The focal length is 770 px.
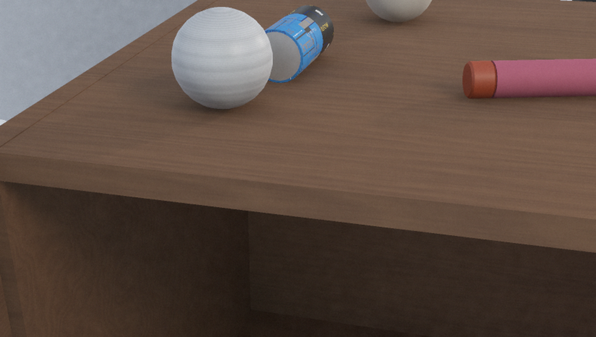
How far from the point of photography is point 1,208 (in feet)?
0.99

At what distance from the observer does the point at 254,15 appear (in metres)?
0.48

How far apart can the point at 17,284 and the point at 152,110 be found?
91 mm

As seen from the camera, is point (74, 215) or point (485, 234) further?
point (74, 215)

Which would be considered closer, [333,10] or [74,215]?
[74,215]

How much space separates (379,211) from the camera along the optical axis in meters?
0.26

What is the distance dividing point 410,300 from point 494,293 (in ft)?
0.23

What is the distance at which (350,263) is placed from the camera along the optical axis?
25.32 inches

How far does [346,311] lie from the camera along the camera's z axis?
26.16 inches

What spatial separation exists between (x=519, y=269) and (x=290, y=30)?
341 millimetres

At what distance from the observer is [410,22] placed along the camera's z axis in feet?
1.53

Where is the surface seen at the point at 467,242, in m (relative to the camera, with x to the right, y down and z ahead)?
(0.134, 0.059, 0.609)

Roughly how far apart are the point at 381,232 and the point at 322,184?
36.4 cm

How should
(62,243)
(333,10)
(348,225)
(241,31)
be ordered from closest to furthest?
(241,31) < (62,243) < (333,10) < (348,225)

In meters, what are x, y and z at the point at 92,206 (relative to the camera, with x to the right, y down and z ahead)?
(-0.100, 0.018, 0.373)

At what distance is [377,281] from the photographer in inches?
25.37

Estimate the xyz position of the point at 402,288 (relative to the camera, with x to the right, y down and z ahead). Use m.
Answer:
(0.087, 0.101, 0.641)

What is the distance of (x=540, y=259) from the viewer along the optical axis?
600mm

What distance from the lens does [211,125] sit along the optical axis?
0.32 metres

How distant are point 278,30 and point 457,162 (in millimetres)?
114

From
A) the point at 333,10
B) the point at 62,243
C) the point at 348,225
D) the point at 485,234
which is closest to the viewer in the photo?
the point at 485,234

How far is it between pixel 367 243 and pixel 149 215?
239mm

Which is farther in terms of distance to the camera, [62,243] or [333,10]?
[333,10]
